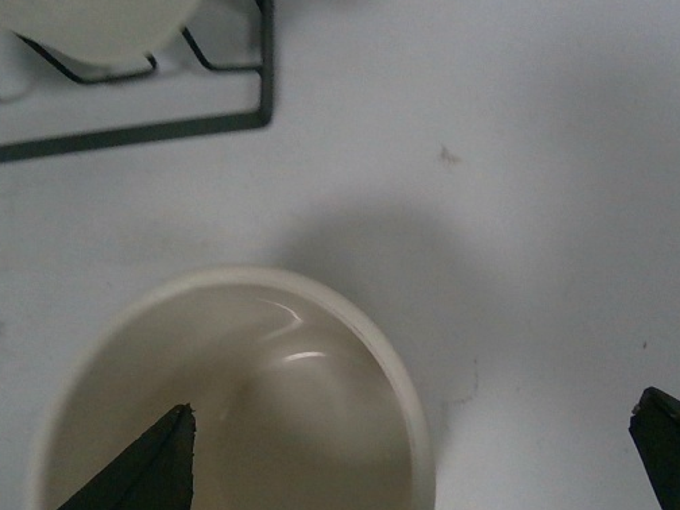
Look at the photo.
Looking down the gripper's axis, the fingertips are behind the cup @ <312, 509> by 2.1 in.
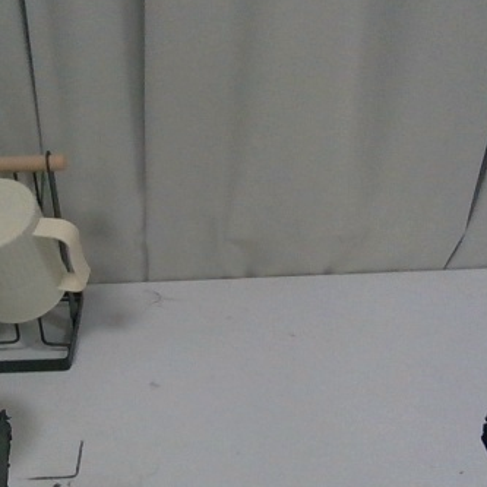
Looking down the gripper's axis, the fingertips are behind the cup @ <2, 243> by 12.0 in.
